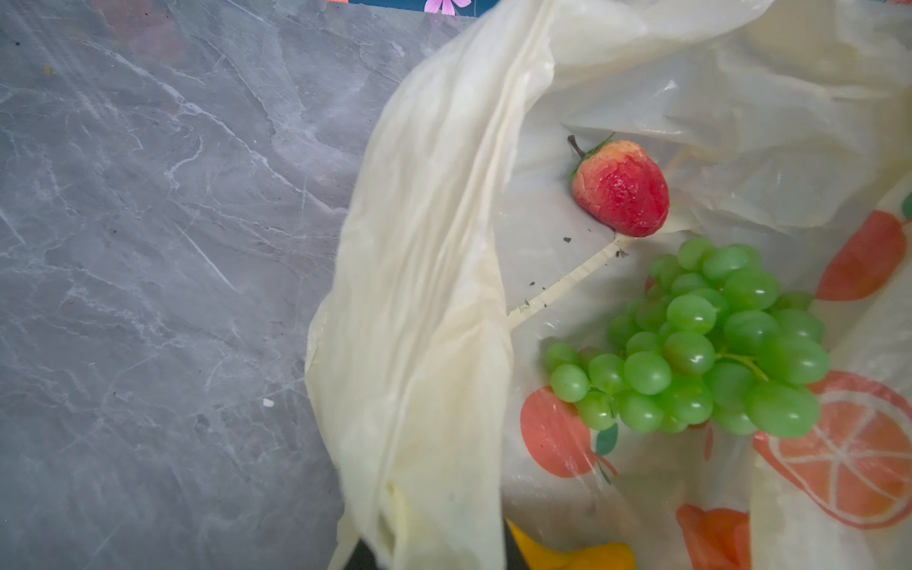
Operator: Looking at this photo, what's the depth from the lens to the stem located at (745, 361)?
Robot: 14 cm, roughly.
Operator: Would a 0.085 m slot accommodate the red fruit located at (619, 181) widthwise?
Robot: yep
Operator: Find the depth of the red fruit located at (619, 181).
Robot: 22 cm from the camera.
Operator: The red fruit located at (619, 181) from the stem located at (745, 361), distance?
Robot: Roughly 13 cm in a straight line.
